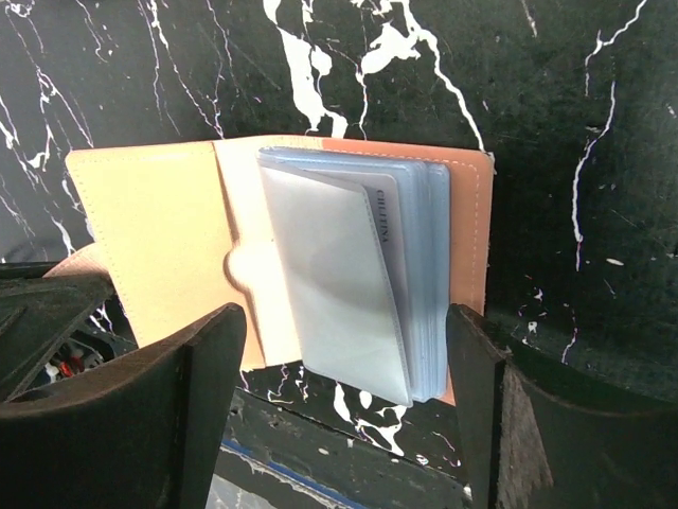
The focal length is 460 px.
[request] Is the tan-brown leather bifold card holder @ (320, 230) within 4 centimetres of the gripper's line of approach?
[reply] Yes
